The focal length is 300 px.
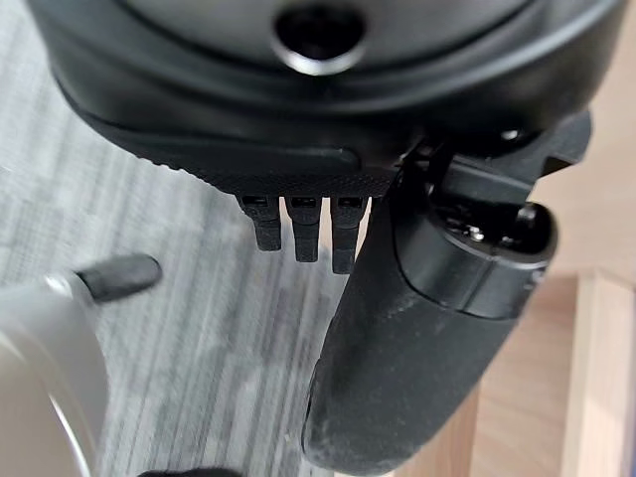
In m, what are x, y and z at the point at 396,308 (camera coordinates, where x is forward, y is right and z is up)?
(0.065, 0.014, -0.013)

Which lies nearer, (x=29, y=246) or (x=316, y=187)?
(x=316, y=187)

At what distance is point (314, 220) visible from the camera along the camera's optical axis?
0.14 metres

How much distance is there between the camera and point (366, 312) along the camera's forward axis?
70 mm

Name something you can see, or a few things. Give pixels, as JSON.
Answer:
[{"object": "light wooden cabinet panel", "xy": [586, 379]}]

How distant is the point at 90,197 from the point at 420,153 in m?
0.63

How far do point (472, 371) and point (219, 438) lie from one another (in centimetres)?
65.8

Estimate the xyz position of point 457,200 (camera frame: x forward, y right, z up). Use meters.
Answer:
(0.061, 0.025, 0.010)

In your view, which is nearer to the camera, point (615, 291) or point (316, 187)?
point (316, 187)

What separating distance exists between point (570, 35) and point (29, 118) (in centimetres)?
72.4

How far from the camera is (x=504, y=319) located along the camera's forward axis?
62 millimetres

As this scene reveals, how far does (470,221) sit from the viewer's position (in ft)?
0.21

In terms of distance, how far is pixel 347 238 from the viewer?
6.08 inches

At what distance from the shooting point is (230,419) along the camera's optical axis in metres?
0.59

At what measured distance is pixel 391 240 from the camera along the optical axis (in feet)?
0.21

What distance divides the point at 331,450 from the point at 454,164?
0.09 metres

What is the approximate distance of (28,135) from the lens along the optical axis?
49.4 centimetres

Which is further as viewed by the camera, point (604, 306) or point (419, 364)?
point (604, 306)
